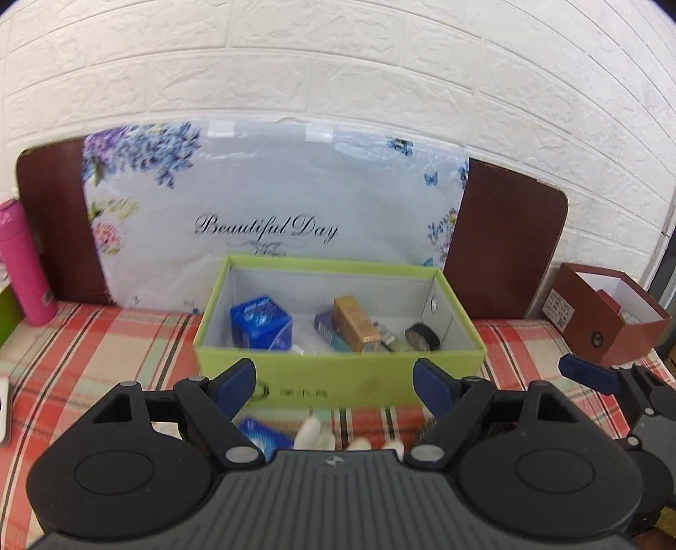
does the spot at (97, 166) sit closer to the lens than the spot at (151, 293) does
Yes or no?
Yes.

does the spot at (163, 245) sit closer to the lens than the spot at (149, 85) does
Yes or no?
No.

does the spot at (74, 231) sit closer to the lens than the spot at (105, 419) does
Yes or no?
No.

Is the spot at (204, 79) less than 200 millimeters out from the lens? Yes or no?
No.

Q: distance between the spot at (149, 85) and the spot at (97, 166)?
About 116 millimeters.

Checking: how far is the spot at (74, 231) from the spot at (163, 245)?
About 151 millimeters.

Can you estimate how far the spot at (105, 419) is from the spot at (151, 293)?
About 377 millimeters.

